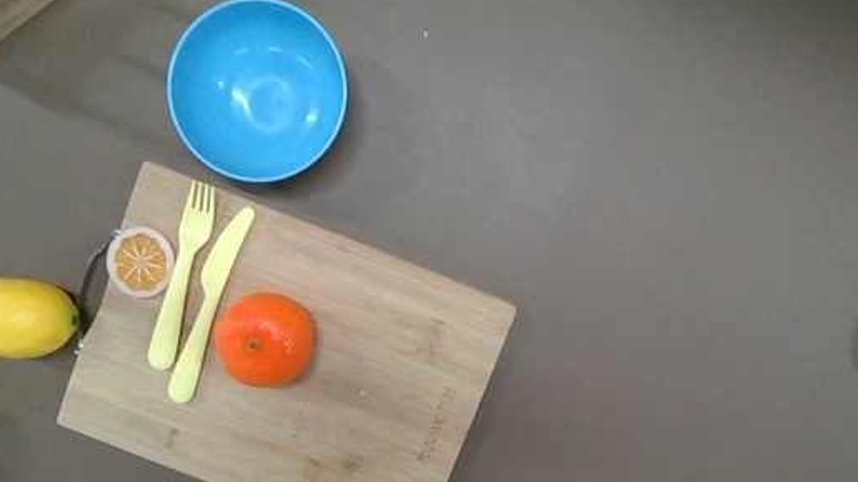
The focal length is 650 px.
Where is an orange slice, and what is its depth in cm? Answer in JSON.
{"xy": [139, 252], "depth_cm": 53.4}
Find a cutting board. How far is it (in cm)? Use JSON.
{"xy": [350, 449], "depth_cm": 55.4}
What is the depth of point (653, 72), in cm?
52.5
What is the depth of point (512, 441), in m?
0.559
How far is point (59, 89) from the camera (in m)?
0.531
